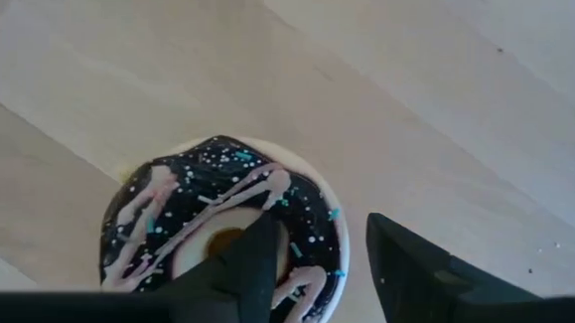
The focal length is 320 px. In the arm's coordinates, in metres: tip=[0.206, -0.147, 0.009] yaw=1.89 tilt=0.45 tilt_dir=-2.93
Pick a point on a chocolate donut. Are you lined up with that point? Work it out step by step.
Chocolate donut: pixel (306, 249)
Spot straight below the gripper: (329, 233)
Offset right in the picture ≈ -0.009 m
Offset up in the picture ≈ -0.004 m
Picture right, in the arm's axes = (cos(yaw), sin(yaw)) = (cos(1.89), sin(1.89)) = (-0.314, 0.949)
Picture up, in the arm's axes = (-sin(yaw), cos(yaw)) = (-0.949, -0.314)
Move = offset right × picture right + offset up × picture up = -0.009 × (-0.314, 0.949) + (-0.004) × (-0.949, -0.314) = (0.007, -0.007) m
Goal = tip + move = (0.206, -0.147) + (0.007, -0.007) = (0.213, -0.154) m
Length of the move = √(0.007² + (-0.007)²) = 0.010 m
Lined up (within 0.02 m)? 0.010 < 0.02, so yes
